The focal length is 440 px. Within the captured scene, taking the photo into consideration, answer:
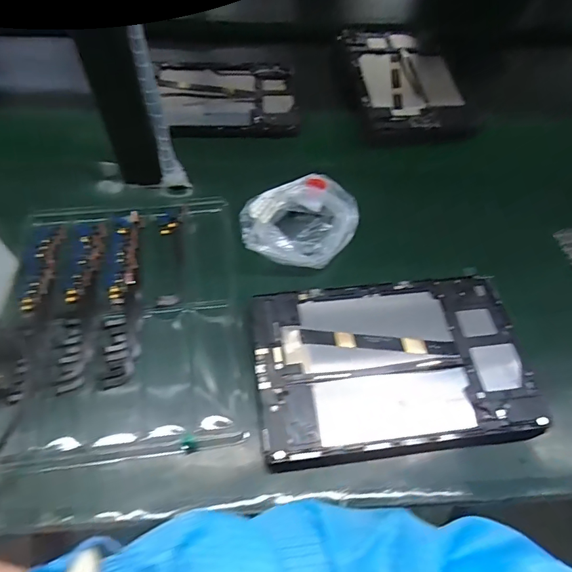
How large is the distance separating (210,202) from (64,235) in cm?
16.2

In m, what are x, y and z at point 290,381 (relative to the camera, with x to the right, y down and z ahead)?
(0.004, 0.082, 0.375)

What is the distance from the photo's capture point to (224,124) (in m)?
0.568

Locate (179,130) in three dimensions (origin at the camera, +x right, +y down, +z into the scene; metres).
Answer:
(-0.132, -0.193, 0.541)

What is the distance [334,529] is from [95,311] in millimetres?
293

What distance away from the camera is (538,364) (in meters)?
1.037

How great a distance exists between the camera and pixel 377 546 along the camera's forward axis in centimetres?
26.3

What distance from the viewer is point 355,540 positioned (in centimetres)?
26.7

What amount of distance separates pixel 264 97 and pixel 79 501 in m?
0.524

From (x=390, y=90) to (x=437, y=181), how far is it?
17.2 cm

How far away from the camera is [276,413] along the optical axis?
35.9 centimetres

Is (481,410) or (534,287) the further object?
(534,287)

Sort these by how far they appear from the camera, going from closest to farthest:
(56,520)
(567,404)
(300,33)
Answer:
(56,520) → (567,404) → (300,33)

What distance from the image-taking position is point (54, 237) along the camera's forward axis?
472 mm

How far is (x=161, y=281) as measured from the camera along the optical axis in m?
0.447

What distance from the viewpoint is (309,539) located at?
0.268 meters

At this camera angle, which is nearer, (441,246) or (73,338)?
(73,338)

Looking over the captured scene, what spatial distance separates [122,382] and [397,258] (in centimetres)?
54.3

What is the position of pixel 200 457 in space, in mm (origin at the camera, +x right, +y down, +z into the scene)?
(-72, 145, 369)

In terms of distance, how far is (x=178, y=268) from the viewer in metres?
0.455

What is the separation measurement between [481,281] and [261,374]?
23.7cm

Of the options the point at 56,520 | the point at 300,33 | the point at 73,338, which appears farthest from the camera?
the point at 300,33

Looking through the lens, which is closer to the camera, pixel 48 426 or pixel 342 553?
pixel 342 553
